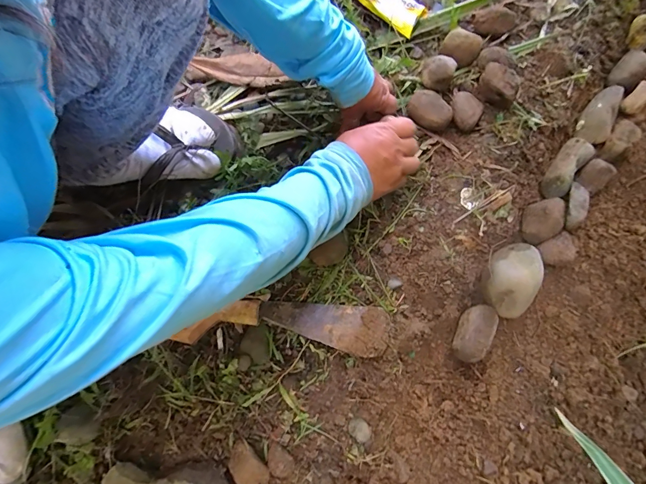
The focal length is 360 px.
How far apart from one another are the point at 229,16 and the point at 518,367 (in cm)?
51.0

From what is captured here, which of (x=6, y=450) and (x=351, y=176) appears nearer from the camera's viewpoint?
(x=351, y=176)

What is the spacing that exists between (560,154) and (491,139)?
103 millimetres

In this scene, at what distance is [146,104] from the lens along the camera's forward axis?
0.967 feet

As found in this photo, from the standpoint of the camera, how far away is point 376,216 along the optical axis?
1.574 ft

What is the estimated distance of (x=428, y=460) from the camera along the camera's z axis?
16.97 inches

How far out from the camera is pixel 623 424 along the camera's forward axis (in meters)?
0.42

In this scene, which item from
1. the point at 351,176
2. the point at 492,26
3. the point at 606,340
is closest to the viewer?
the point at 351,176

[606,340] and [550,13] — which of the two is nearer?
[606,340]

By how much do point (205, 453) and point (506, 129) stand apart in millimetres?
569

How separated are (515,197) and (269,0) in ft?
1.22

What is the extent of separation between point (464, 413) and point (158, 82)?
0.47m

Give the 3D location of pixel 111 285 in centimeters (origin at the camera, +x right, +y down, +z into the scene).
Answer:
(-11.4, 2.4, 21.1)

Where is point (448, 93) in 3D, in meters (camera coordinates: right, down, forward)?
(0.181, -0.212, 0.506)

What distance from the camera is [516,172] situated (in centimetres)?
47.7

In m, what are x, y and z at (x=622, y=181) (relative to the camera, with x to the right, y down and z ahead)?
(0.421, -0.085, 0.475)

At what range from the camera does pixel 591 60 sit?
0.49 metres

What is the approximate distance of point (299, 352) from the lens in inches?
17.78

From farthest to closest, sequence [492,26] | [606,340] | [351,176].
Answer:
[492,26]
[606,340]
[351,176]

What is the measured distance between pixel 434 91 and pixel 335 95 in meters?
0.15

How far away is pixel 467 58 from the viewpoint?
0.50 meters

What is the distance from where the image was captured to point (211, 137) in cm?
50.5
